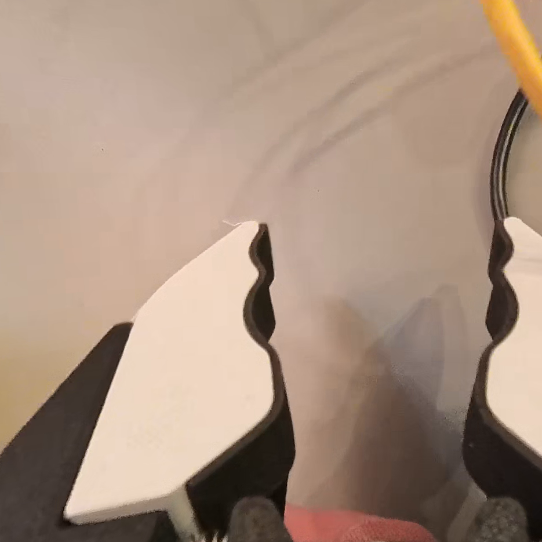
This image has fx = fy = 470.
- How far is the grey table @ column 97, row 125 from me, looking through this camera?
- 24.9 cm.
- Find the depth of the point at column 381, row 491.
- 14.2 cm.
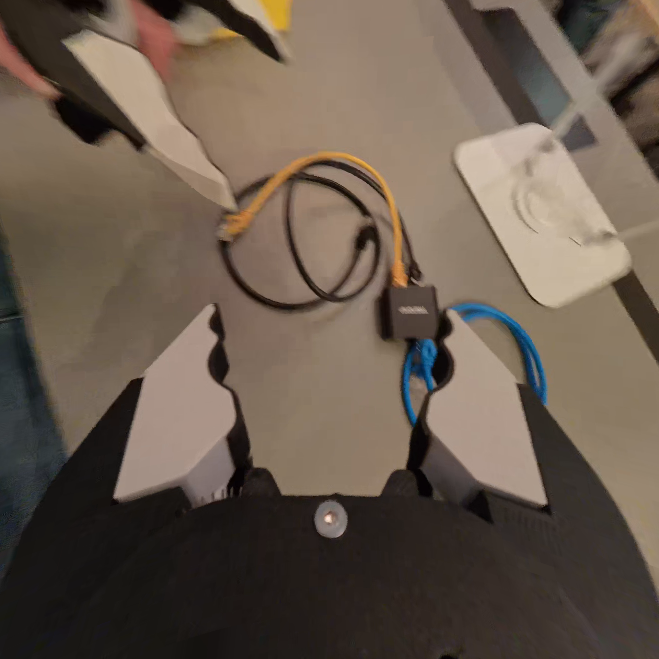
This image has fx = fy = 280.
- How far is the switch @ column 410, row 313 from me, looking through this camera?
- 25.6 cm.
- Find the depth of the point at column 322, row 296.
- 23.0 cm.
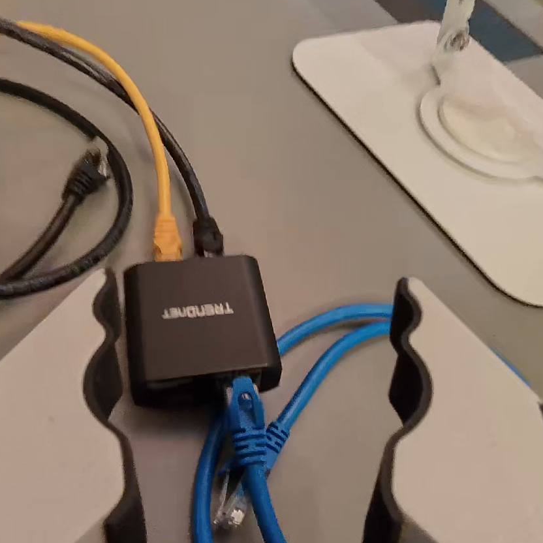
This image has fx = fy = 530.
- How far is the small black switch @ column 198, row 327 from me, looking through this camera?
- 18.3 cm.
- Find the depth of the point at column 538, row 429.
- 8.3 cm.
